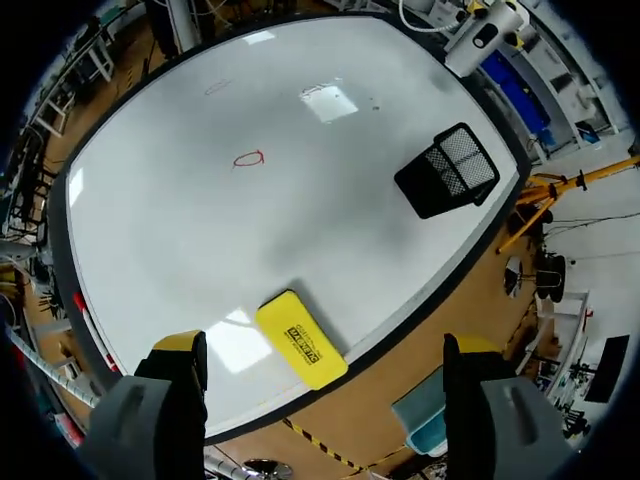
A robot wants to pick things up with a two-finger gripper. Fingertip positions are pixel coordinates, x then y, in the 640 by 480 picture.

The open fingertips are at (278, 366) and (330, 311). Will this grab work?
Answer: Yes

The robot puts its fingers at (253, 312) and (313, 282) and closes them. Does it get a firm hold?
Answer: No

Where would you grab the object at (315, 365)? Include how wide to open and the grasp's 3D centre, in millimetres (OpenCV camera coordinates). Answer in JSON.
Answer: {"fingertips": [[275, 354], [329, 321]], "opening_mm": 71, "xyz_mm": [-25, 102, 211]}

